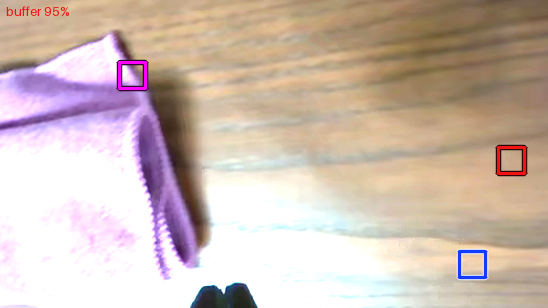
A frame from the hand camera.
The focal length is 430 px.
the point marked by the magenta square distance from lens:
7.0 in
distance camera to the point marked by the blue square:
6.4 in
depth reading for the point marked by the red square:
6.1 in
